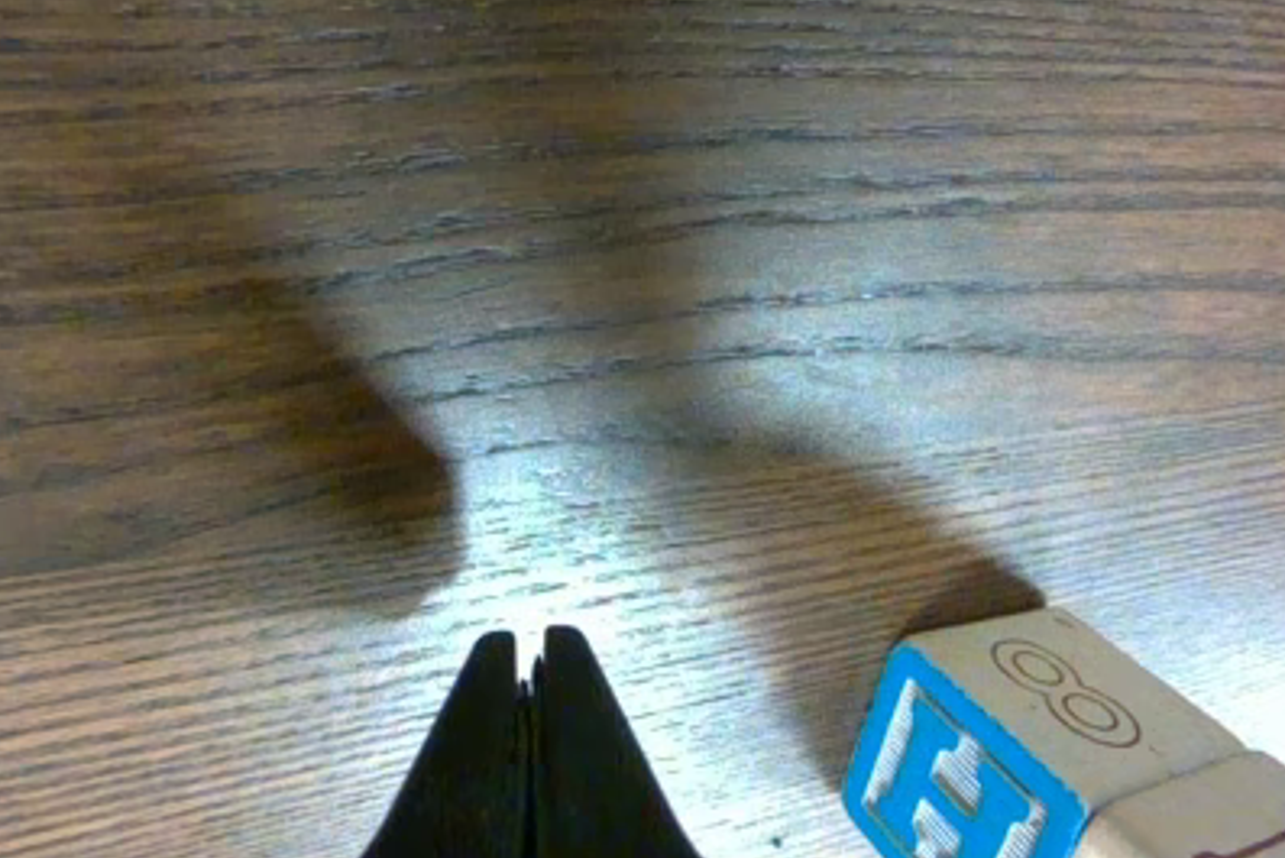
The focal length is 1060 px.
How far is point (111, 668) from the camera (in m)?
0.091
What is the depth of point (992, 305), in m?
0.120
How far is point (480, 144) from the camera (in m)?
0.086
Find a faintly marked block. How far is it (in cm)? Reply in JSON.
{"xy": [1024, 730], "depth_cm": 12.5}
